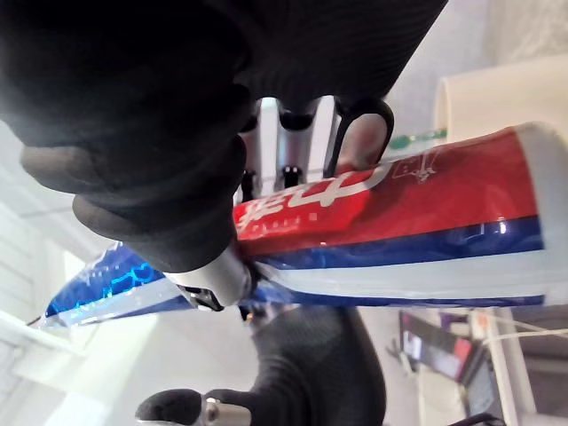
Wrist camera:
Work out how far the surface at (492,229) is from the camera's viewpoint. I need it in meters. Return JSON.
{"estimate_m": 0.067}
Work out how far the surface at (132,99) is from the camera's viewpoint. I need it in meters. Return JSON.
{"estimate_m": 0.040}
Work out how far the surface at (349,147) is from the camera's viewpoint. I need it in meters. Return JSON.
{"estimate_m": 0.104}
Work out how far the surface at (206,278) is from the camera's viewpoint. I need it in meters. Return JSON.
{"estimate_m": 0.087}
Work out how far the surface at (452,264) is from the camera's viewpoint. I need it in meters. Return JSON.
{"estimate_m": 0.074}
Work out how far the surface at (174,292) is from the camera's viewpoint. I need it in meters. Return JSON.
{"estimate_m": 0.122}
